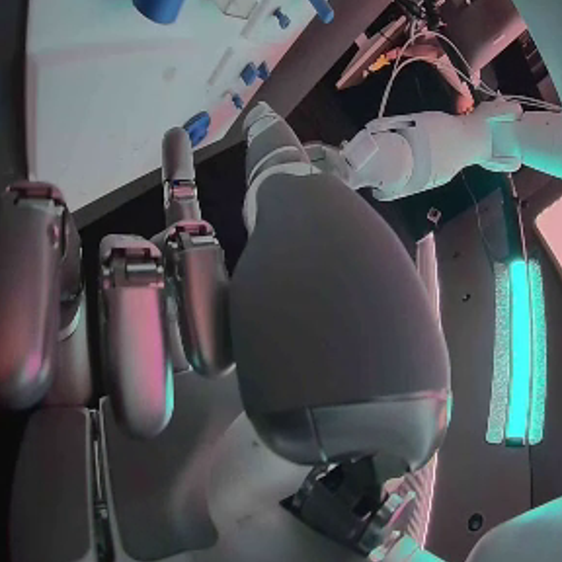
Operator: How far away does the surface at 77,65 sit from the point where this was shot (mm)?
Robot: 111 millimeters
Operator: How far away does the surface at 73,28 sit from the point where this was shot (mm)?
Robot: 87 millimeters
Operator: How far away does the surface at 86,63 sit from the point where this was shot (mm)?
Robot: 117 millimeters
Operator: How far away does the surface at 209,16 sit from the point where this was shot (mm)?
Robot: 171 millimeters
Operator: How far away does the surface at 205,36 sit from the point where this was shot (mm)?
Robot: 190 millimeters
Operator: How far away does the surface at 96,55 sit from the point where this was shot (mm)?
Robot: 118 millimeters
